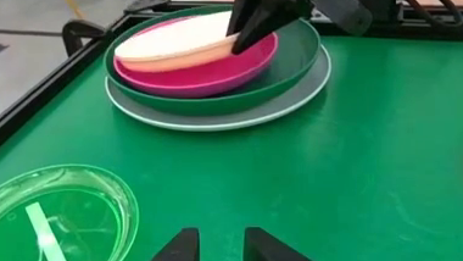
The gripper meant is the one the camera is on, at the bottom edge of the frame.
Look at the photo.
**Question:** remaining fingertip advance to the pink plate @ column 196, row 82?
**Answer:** Still 32.1 cm.

